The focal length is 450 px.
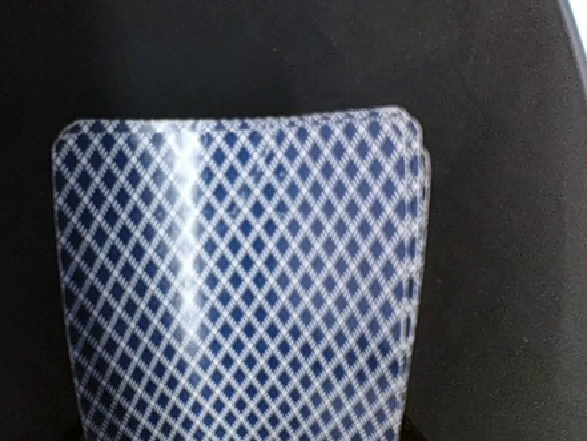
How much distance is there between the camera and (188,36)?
9.6 centimetres

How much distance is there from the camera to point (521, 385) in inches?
4.08

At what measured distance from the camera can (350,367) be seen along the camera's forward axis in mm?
70

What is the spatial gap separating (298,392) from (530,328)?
6.8 centimetres

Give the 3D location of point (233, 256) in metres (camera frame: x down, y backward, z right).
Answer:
(0.005, -0.067, -0.009)

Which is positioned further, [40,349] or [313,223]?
[40,349]

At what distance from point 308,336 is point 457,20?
83mm

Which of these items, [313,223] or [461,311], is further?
[461,311]

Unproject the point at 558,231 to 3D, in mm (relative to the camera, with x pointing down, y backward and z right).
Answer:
(4, -103, 68)

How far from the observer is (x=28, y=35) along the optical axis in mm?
92

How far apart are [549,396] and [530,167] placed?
0.062m

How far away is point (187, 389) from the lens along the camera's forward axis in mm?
69

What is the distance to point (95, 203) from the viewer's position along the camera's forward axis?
0.214 feet

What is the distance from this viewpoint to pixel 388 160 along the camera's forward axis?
67mm

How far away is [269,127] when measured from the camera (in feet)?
0.216

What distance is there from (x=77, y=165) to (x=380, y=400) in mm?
62

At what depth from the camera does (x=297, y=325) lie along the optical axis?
0.068 meters

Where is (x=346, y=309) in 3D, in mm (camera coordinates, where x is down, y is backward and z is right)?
(14, -69, 8)

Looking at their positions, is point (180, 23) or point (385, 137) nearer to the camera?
point (385, 137)

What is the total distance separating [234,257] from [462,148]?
0.064m
